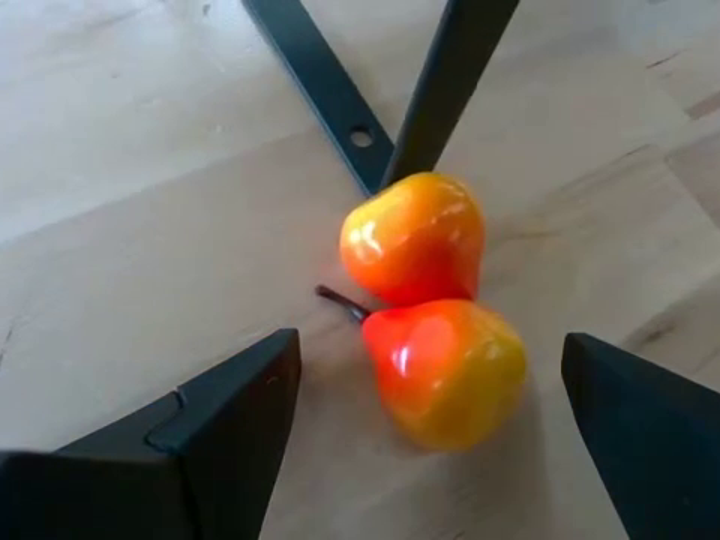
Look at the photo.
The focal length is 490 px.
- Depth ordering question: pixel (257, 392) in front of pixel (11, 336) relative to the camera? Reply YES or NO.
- YES
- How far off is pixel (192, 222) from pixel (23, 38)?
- Around 2.8 inches, point to point.
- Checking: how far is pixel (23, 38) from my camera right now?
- 5.2 inches, roughly.
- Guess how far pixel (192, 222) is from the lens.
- Depth: 4.7 inches.
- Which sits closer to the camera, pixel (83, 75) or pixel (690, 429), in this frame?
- Pixel (690, 429).
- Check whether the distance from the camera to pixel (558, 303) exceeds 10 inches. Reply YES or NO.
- NO
